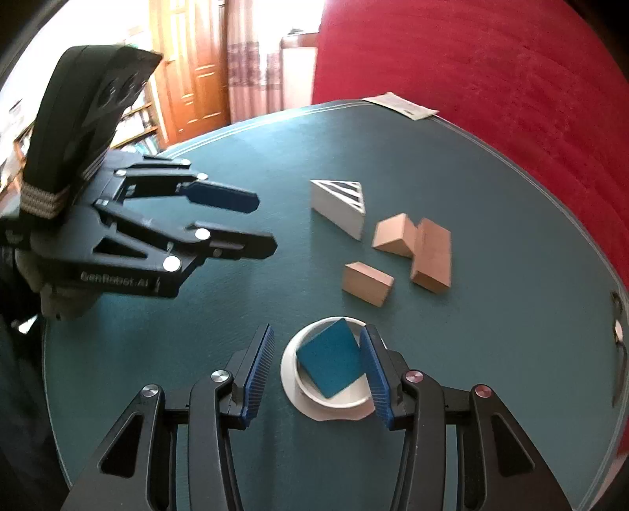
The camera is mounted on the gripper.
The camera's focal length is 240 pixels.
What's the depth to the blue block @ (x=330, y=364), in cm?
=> 11.3 cm
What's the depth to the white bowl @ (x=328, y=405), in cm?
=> 10.5 cm
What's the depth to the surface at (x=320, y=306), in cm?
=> 15.6 cm
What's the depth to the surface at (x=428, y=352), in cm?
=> 13.5 cm
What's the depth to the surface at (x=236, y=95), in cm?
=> 183.2 cm
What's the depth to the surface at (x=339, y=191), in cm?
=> 18.0 cm
